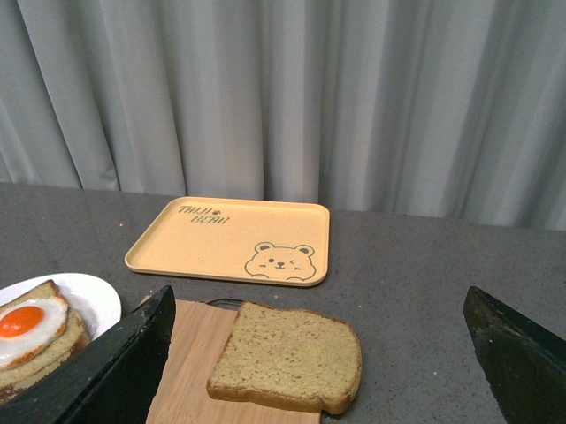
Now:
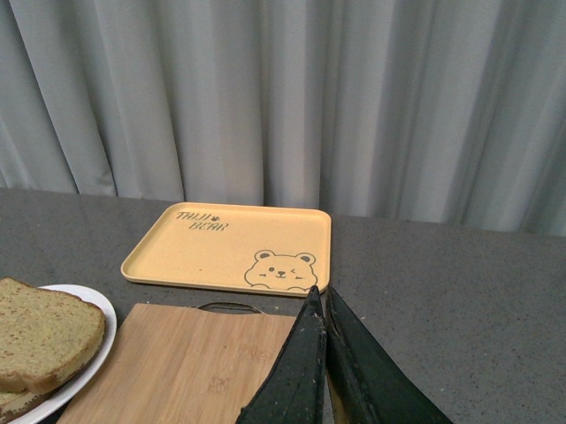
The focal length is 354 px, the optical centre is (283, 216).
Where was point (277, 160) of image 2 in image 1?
[277, 155]
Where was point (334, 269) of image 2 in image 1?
[332, 261]
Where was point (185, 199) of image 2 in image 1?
[186, 193]
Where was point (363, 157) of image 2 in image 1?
[360, 152]
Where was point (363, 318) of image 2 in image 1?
[359, 306]
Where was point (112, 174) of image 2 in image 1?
[115, 169]
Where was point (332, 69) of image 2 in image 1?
[331, 66]
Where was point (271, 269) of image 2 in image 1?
[271, 260]
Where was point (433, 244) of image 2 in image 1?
[429, 237]
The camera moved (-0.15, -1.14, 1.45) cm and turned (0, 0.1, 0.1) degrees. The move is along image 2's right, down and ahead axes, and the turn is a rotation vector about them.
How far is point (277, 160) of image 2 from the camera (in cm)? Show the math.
Same point in image 1: (277, 155)
Lens distortion: small
With the camera's turn undone = (277, 155) rotated by (0, -0.1, -0.1) degrees = (276, 155)
Shift in y = 155 - 160 = -5 px, too small to triangulate
Depth ≈ 65.9 cm
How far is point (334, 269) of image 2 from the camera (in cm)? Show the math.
Same point in image 1: (332, 261)
Lens distortion: small
With the camera's turn undone = (332, 261) rotated by (0, -0.1, -0.1) degrees = (331, 261)
Shift in y = 261 - 269 = -8 px, too small to triangulate
Depth ≈ 53.9 cm
